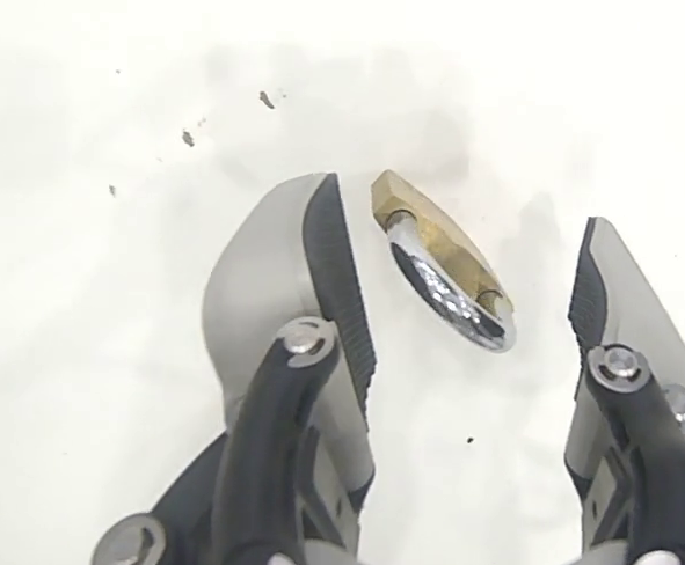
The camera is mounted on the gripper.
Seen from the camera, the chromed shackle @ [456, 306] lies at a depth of 11.0 cm.
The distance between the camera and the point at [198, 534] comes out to 7.8 cm.
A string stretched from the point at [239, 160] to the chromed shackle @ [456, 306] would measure 8.3 cm.
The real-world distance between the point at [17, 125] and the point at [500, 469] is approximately 18.4 cm.
